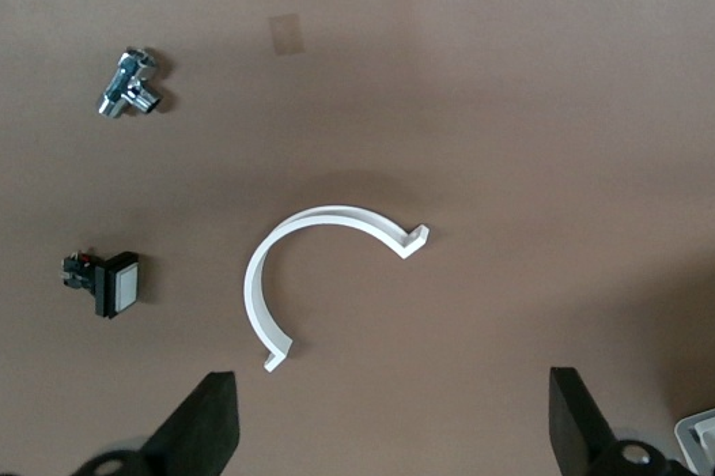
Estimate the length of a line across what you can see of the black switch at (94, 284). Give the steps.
Real size ≈ 6.3 cm
Edges: (65, 284), (137, 284)
Size in the image = 137 - 65 = 72 px
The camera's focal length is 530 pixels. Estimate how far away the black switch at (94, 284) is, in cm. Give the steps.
Depth = focal length * real size / size in the image = 530 * 6.3 / 72 = 46.4 cm
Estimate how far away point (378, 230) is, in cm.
43.4
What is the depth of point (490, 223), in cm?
45.0
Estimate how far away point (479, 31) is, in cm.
40.1
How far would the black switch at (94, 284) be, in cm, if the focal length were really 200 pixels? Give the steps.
Depth = focal length * real size / size in the image = 200 * 6.3 / 72 = 17.5 cm
